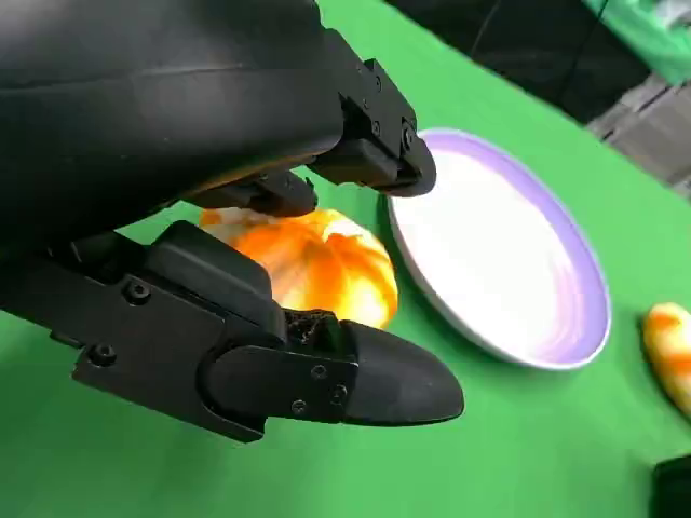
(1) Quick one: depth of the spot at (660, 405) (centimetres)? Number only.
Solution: 32.0
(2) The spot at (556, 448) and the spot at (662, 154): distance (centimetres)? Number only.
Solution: 121.7
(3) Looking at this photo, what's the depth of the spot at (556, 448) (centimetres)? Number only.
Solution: 25.0
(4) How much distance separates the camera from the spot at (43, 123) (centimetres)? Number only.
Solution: 5.2
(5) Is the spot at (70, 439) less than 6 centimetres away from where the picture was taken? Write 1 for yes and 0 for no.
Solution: 0
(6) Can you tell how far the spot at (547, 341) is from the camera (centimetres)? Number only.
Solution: 29.3
